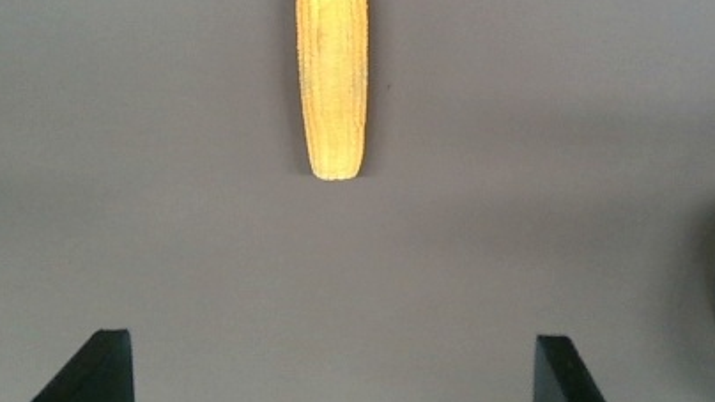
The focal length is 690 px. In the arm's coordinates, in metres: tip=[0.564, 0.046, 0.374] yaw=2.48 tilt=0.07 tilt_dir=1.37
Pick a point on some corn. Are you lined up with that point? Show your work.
Corn: pixel (331, 2)
Going straight down, the gripper lands at: (351, 103)
Gap right in the picture ≈ -0.012 m
Gap up in the picture ≈ 0.072 m
Picture right, in the arm's axes = (cos(yaw), sin(yaw)) = (cos(2.48), sin(2.48)) = (-0.789, 0.614)
Picture up, in the arm's axes = (-sin(yaw), cos(yaw)) = (-0.614, -0.789)
Move = gap right × picture right + gap up × picture up = -0.012 × (-0.789, 0.614) + 0.072 × (-0.614, -0.789) = (-0.035, -0.064) m
New position = tip + move = (0.564, 0.046) + (-0.035, -0.064) = (0.529, -0.018) m
Length of the move = √((-0.035)² + (-0.064)²) = 0.073 m
Lined up (within 0.02 m)? 0.073 ≥ 0.02, so no
